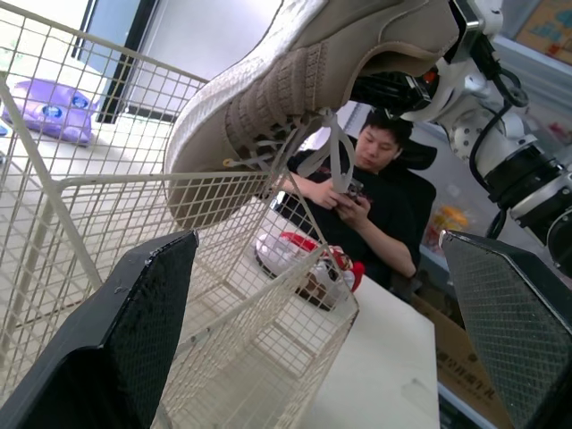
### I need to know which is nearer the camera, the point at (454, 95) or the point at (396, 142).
the point at (454, 95)

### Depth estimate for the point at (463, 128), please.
35 centimeters

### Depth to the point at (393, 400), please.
44 centimeters

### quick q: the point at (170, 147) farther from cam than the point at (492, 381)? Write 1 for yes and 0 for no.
1

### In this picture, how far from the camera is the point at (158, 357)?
7 centimeters

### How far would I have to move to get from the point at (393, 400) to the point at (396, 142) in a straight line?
72 centimeters

